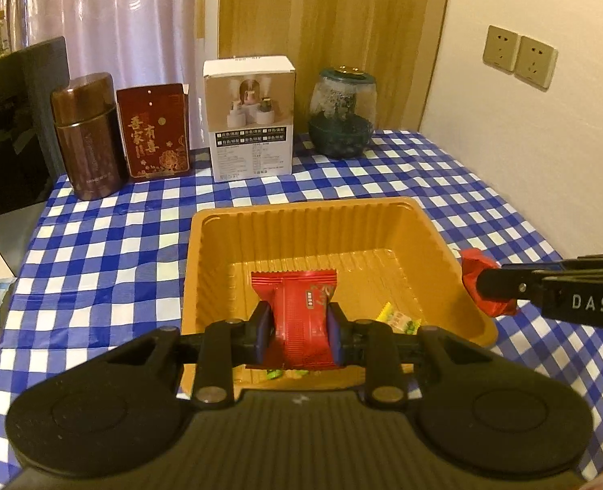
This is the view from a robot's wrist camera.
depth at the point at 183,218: 40.5 cm
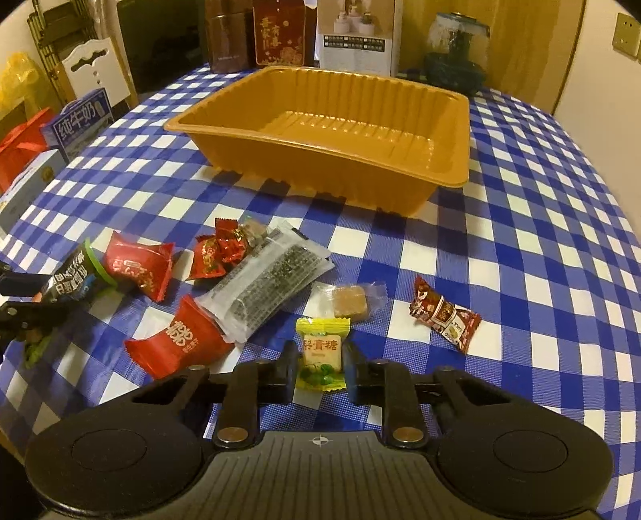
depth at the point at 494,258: 21.9 cm
